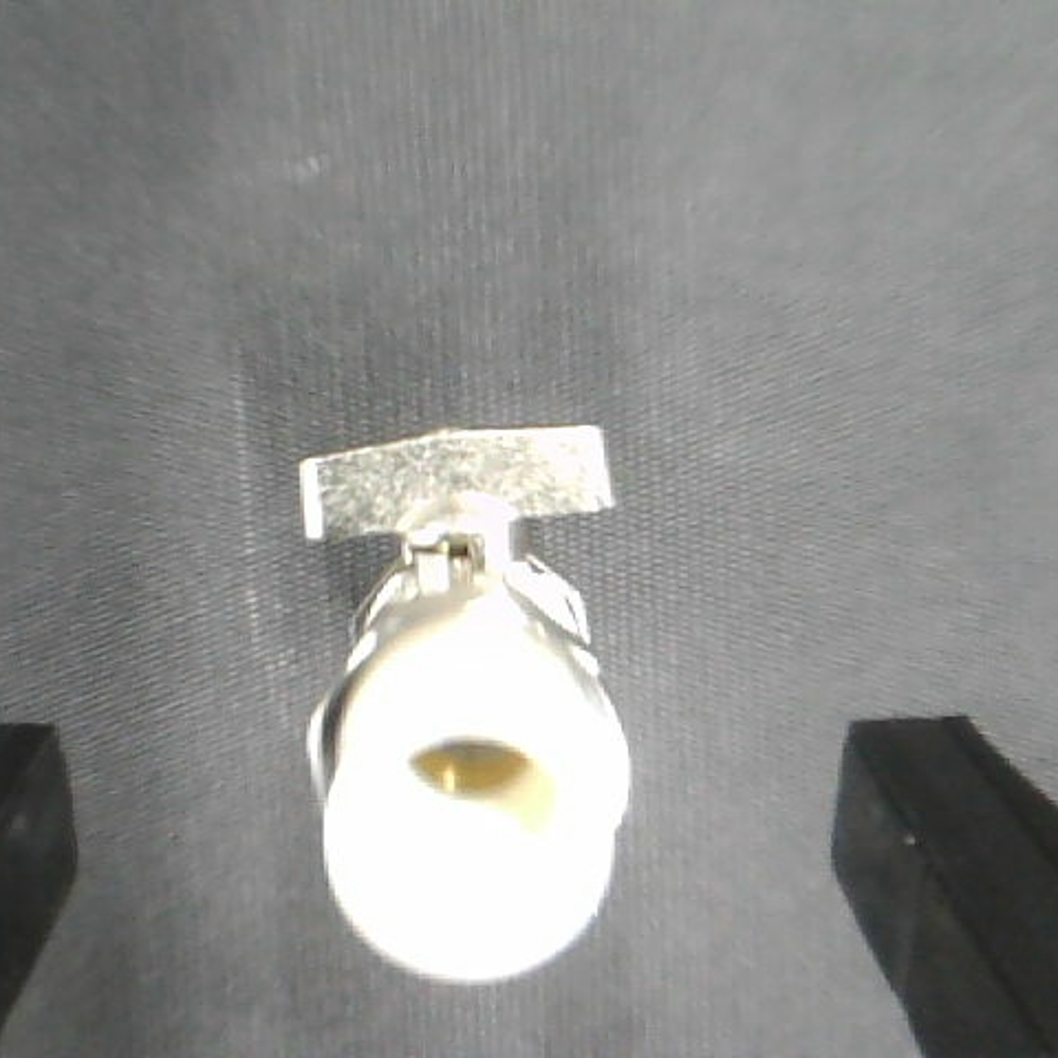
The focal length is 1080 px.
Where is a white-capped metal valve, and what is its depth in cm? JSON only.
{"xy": [470, 754], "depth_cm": 13.6}
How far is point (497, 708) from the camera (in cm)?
13.1
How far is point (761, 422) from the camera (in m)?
0.203
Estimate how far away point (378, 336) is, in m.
0.200
